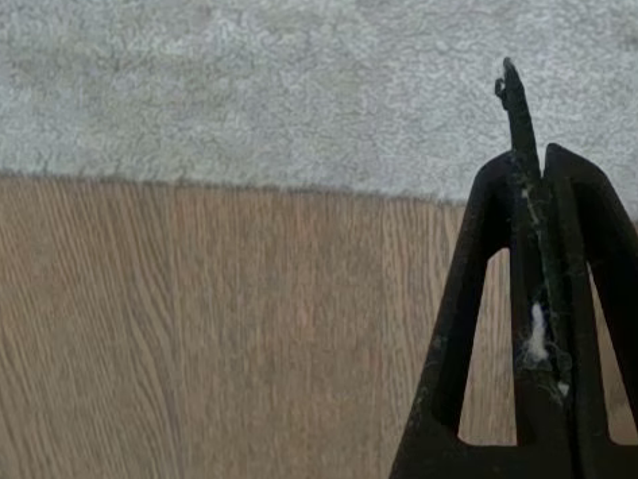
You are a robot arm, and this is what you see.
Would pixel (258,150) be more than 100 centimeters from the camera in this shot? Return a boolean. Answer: false
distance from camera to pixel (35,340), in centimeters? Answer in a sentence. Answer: The camera is separated from pixel (35,340) by 58.1 centimeters.
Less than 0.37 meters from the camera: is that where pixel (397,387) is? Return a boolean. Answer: false
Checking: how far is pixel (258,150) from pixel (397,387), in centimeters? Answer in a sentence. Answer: In the real scene, pixel (258,150) and pixel (397,387) are separated by 17.6 centimeters, point to point.
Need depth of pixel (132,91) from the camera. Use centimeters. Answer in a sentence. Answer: Pixel (132,91) has a depth from the camera of 48.2 centimeters.
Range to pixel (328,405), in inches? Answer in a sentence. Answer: From the viewpoint of this photo, pixel (328,405) is 22.2 inches away.
